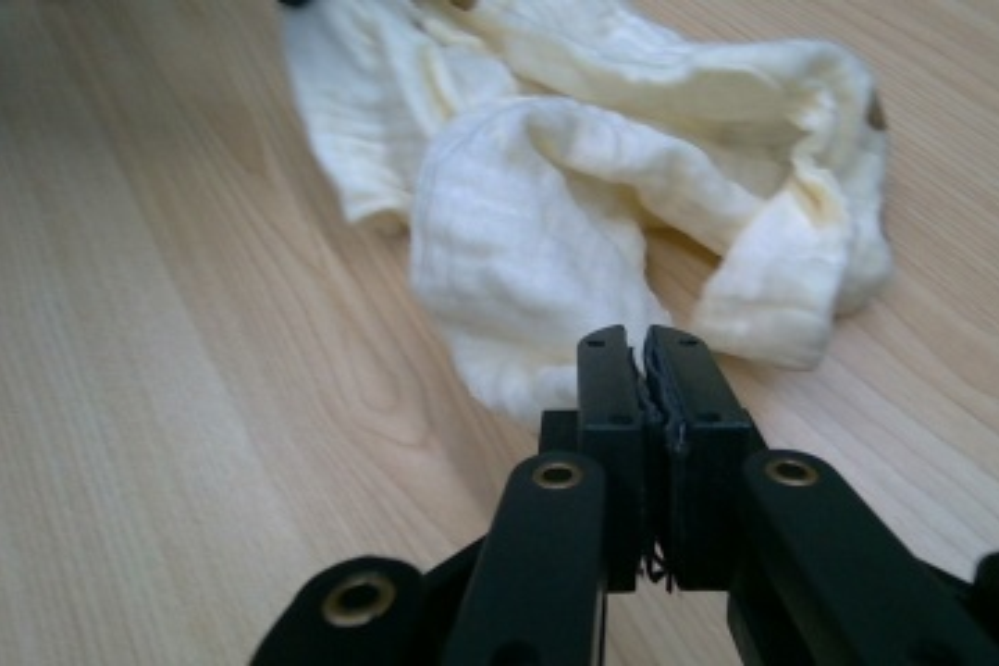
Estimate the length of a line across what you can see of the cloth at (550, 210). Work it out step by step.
Actual size: about 15.0 cm
Endpoints: (345, 210), (881, 210)
Size in pixels = 881 - 345 = 536 px
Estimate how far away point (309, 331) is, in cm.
17.2
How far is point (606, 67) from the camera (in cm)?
18.0
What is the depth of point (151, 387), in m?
0.165
